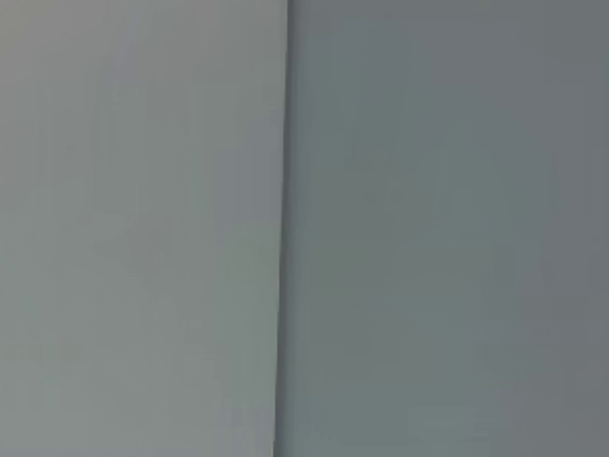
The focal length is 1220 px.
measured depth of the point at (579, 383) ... 0.757 m
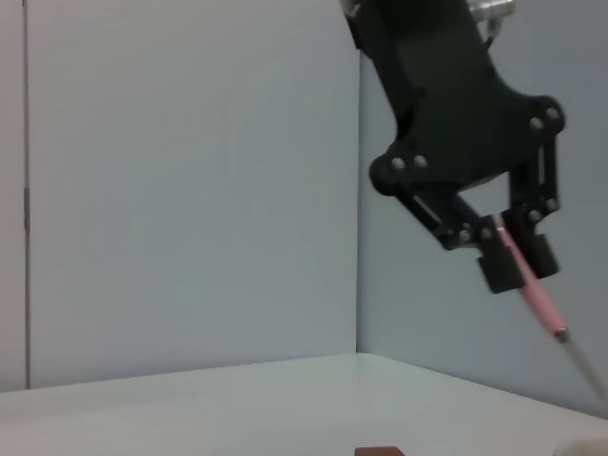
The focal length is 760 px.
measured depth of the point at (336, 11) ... 0.963 m
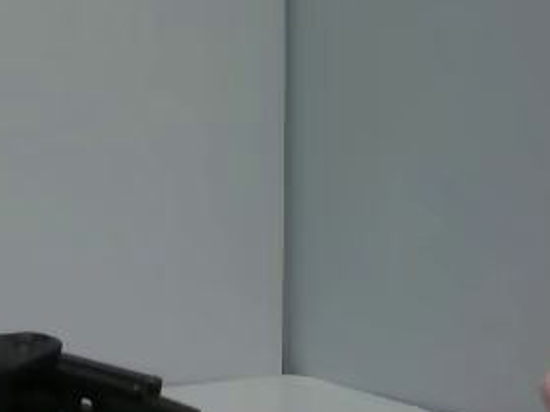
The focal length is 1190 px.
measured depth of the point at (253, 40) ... 0.963 m
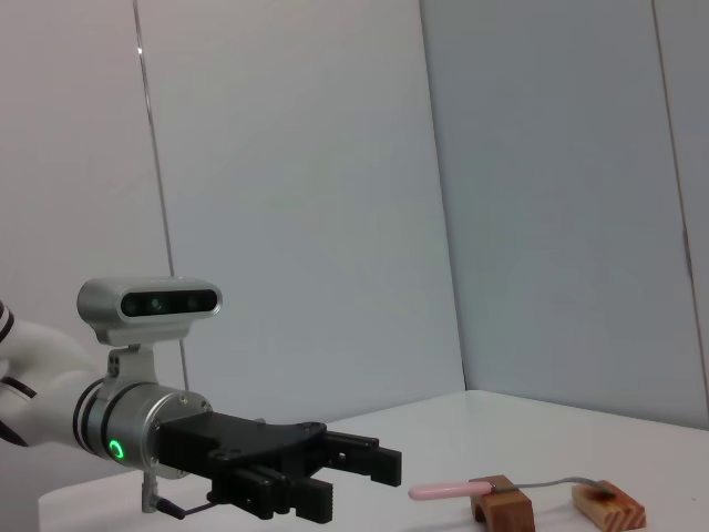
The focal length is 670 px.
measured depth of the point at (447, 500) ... 0.565 m
